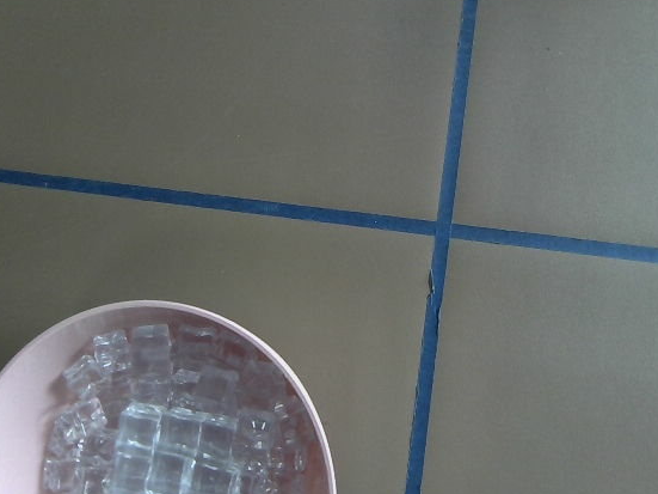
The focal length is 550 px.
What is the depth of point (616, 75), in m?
0.383
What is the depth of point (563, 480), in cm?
36.0
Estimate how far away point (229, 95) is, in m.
0.402
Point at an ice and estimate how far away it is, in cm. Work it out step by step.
Position in the image: (111, 346)
Endpoints: (107, 333), (117, 370)
Apparent size = √((117 − 107)² + (370 − 333)²) = 38 px
Physical size ≈ 2.4 cm
Distance from the camera = focal length × physical size / apparent size = 550 × 2.4 / 38 = 34.7 cm
